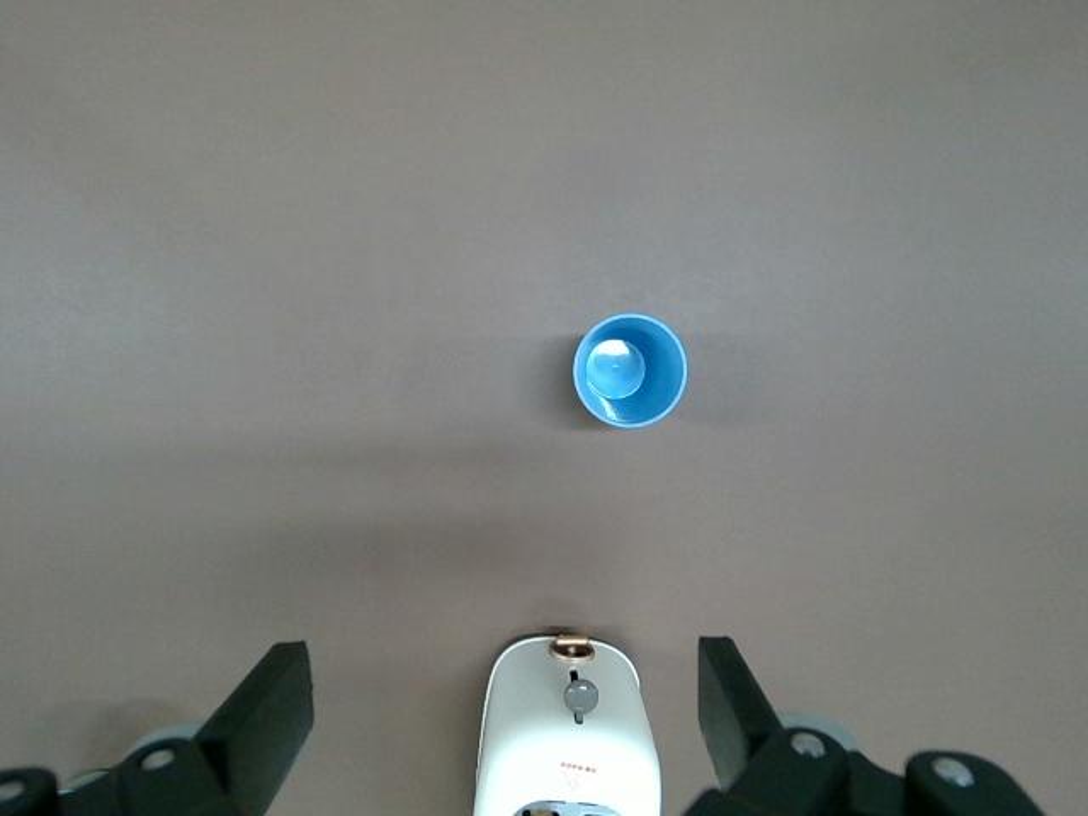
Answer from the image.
open gripper how much for the cup at (629, 361)?
A. 93 mm B. 139 mm C. 42 mm D. 63 mm
Answer: A. 93 mm
Quick one: depth of the cup at (629, 361)?
A. 1861 mm B. 1255 mm C. 846 mm D. 570 mm
Answer: D. 570 mm
